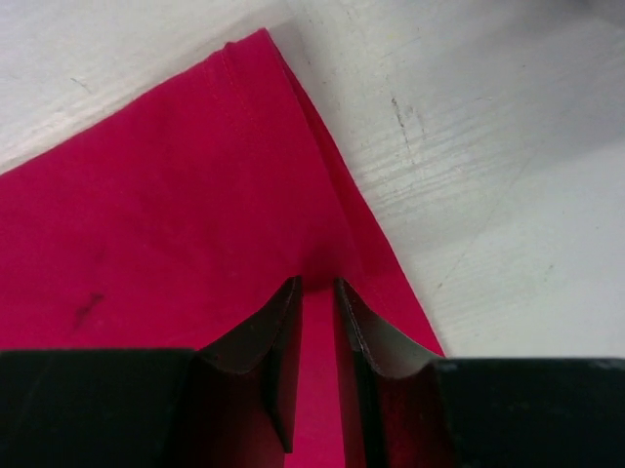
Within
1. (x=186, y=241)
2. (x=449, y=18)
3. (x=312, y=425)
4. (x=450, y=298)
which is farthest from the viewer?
(x=312, y=425)

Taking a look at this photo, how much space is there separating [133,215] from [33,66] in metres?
0.06

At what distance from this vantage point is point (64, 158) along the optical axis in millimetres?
135

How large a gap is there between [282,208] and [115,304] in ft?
0.28

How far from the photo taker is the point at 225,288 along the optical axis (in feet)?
0.53

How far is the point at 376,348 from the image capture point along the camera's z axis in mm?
80

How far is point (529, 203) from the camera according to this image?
15.3 centimetres

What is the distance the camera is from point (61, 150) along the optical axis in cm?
13.4

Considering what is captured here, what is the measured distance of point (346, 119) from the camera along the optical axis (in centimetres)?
13.6

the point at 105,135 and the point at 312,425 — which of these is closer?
the point at 105,135

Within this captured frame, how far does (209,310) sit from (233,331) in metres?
0.08

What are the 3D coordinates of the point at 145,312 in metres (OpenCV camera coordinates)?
(-0.076, 0.031, 0.166)

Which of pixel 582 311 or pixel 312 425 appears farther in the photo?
pixel 312 425

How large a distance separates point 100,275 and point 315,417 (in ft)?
0.41

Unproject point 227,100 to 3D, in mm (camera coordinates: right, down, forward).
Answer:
(-31, -47, 128)

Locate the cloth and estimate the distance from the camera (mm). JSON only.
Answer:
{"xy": [147, 224], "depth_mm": 148}

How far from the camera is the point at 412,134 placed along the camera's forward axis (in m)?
0.14

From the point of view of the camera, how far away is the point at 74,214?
14.5 cm
